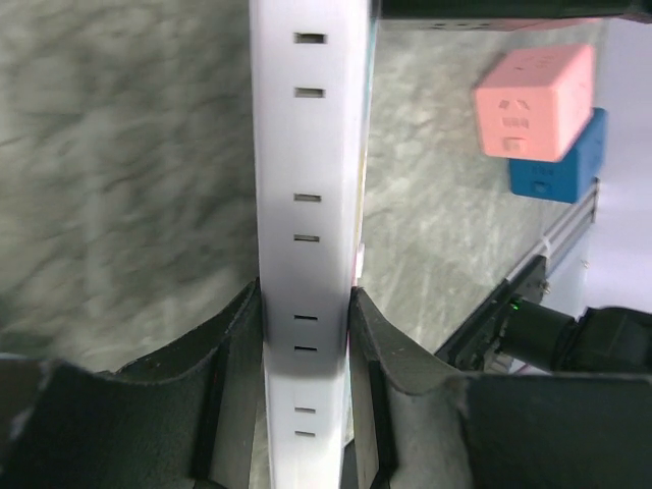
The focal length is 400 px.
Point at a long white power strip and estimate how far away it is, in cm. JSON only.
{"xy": [311, 46], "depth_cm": 10.4}
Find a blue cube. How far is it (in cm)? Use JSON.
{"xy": [564, 180], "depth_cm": 33.2}
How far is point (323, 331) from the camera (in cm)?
13.5
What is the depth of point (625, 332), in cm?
33.8
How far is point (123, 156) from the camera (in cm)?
14.7
